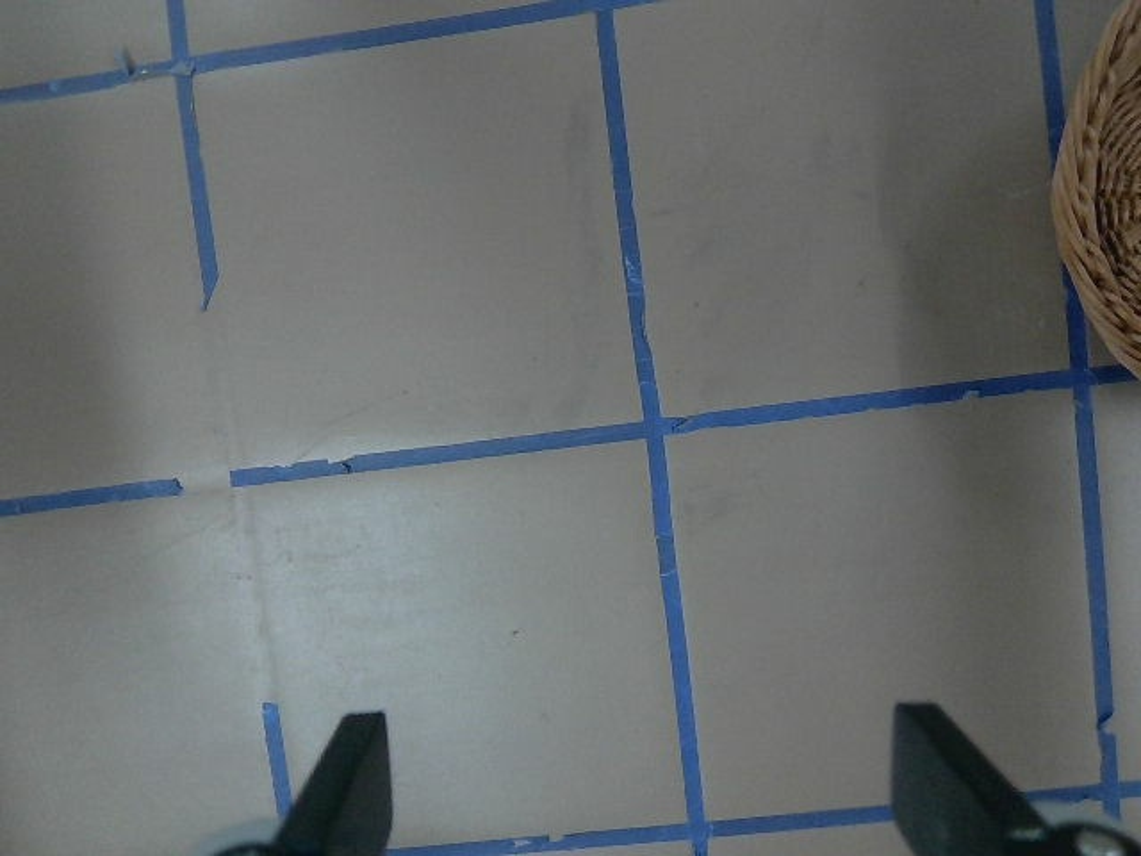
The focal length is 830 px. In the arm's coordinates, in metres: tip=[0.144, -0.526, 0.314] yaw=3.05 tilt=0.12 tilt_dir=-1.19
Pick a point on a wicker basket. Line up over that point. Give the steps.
Wicker basket: pixel (1099, 259)
Going straight down, the gripper lands at: (628, 526)
Gap right in the image ≈ 0.222 m
Gap up in the image ≈ 0.129 m
Image right, in the arm's axes = (cos(yaw), sin(yaw)) = (cos(3.05), sin(3.05)) = (-0.996, 0.091)
Image up, in the arm's axes = (-sin(yaw), cos(yaw)) = (-0.091, -0.996)
Move = gap right × image right + gap up × image up = 0.222 × (-0.996, 0.091) + 0.129 × (-0.091, -0.996) = (-0.233, -0.108) m
Goal = tip + move = (0.144, -0.526) + (-0.233, -0.108) = (-0.089, -0.634) m
Length of the move = √((-0.233)² + (-0.108)²) = 0.257 m
Lined up before moving (within 0.02 m)? 0.257 ≥ 0.02, so no
